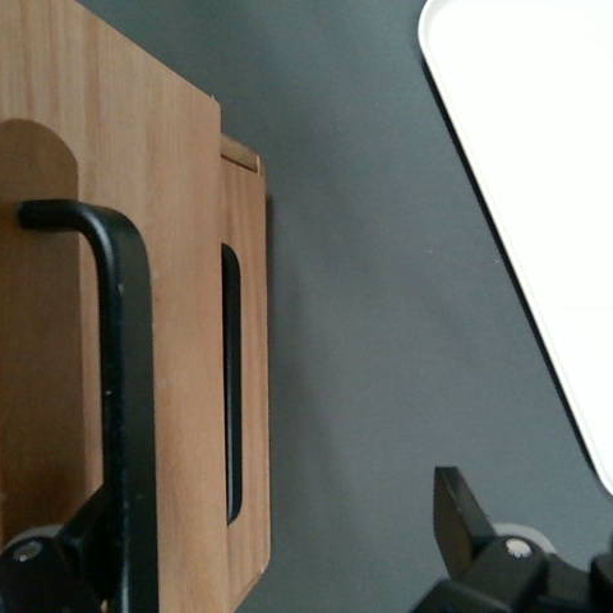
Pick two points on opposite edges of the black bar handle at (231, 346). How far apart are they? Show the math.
Real size ~ 15.6 cm
Edges: (230, 246), (235, 517)
Apparent size = sqrt((235 - 230)**2 + (517 - 246)**2) = 271 px
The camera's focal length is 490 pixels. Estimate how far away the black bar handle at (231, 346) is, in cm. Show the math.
Distance from the camera = focal length * real size / apparent size = 490 * 15.6 / 271 = 28.2 cm
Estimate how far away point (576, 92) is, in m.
0.32
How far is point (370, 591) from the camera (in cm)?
39.3
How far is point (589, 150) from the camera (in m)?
0.32
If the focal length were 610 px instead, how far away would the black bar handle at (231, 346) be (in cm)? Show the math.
Distance from the camera = focal length * real size / apparent size = 610 * 15.6 / 271 = 35.1 cm
